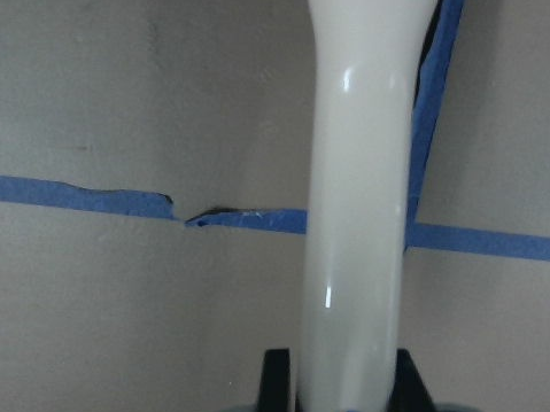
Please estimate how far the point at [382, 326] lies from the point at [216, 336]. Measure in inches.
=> I get 4.4 inches.
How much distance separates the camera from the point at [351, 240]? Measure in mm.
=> Roughly 115 millimetres.
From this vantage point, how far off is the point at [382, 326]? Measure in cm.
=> Close to 11.9 centimetres.
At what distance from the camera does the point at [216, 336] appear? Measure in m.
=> 0.216 metres.
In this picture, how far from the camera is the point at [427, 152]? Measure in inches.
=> I'd estimate 7.3 inches.
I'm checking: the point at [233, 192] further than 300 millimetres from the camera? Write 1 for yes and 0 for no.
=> 0
